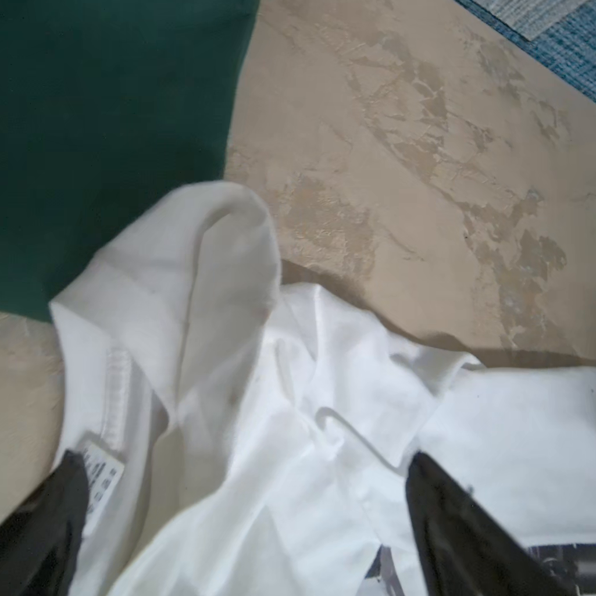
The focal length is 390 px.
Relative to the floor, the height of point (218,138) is 0.03 metres.
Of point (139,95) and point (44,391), point (44,391) is lower.
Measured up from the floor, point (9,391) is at 0.00 metres.
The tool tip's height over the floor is 0.13 metres.
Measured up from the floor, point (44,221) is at 0.03 metres.
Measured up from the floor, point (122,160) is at 0.03 metres.
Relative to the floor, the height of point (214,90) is 0.03 metres.
